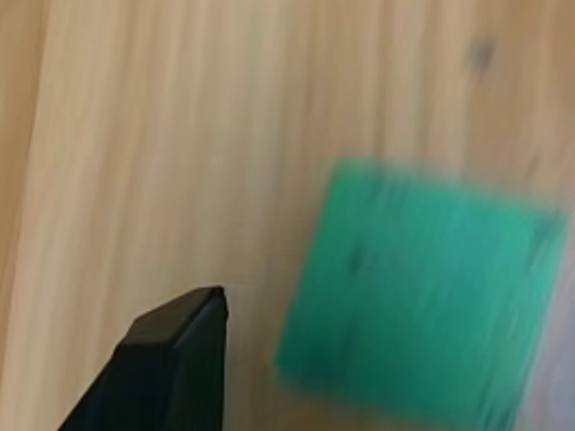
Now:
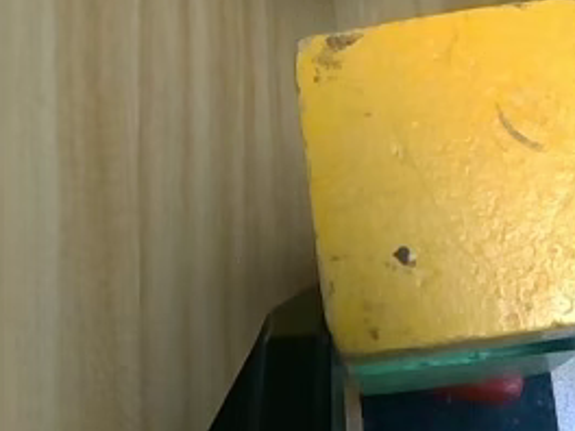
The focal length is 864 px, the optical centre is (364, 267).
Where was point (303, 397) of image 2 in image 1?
on the gripper
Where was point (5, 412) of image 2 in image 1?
[232, 16]
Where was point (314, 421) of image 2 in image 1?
on the gripper
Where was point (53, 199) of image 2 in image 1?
out of view
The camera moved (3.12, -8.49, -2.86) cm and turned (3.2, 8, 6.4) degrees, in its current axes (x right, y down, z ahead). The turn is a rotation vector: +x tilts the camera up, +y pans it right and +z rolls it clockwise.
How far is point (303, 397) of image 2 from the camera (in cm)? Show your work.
In image 1: it moves with the camera, so can't triangulate
Depth by eye ≈ 9.8 cm
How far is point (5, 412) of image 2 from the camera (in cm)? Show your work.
In image 1: (232, 16)
Lens distortion: small
With the camera's turn undone = (232, 16) rotated by (-3.2, -8, -6.4) degrees = (83, 83)
Disparity in y = 83 − 412 = -329 px
Pixels from centre = 83 − 267 = -184 px
Depth = (focal length × move down − pixels from centre × move ahead) / disparity = (864 × (-8.49) − (-184) × (-2.86)) / (-329) = (-7335.36 − 526.24) / (-329) = -7861.6 / (-329) = 23.9 cm
